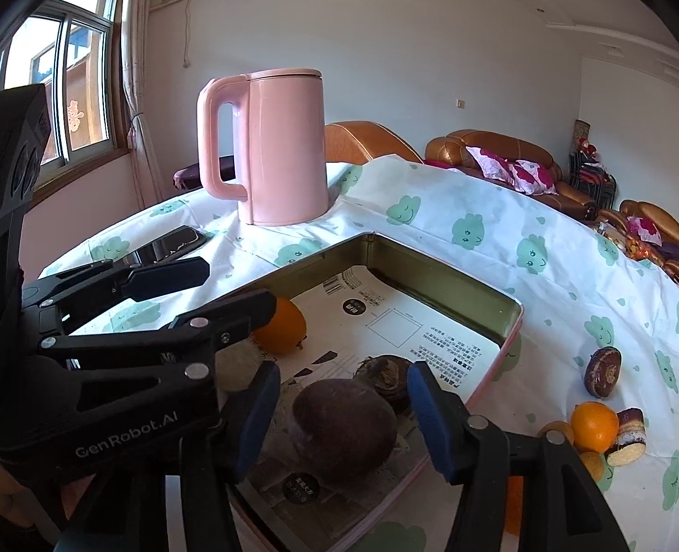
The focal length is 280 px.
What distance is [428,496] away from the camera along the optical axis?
0.10m

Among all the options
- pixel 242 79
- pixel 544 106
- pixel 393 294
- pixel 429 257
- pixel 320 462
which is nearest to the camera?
pixel 320 462

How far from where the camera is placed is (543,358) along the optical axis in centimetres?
17.3

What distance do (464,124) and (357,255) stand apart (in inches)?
114.85

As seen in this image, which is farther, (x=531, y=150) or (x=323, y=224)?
(x=531, y=150)

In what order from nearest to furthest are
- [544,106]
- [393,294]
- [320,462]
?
[320,462] < [393,294] < [544,106]

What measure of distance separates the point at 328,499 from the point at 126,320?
0.22m

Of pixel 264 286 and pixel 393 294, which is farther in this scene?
pixel 393 294

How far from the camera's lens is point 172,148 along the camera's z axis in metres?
1.78

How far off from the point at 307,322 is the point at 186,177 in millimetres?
1697

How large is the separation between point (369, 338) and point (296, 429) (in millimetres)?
110

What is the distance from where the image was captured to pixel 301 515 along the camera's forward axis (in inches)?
3.77

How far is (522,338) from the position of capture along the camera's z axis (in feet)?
0.63

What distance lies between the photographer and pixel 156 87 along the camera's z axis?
1462mm

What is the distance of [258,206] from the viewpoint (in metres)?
0.36

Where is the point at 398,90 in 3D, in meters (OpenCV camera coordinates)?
(0.512, -1.671, 2.068)

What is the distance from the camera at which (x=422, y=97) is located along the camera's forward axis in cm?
214.7

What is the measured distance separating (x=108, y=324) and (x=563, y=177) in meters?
4.46

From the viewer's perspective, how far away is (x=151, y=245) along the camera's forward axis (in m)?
0.32

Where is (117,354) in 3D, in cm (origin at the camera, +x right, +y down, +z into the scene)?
(-7.3, 2.4, 6.7)

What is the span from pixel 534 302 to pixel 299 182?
314mm

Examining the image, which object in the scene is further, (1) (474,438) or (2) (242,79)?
(2) (242,79)

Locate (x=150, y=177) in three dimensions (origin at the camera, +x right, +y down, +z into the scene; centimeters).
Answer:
(-130.8, -71.1, 153.5)
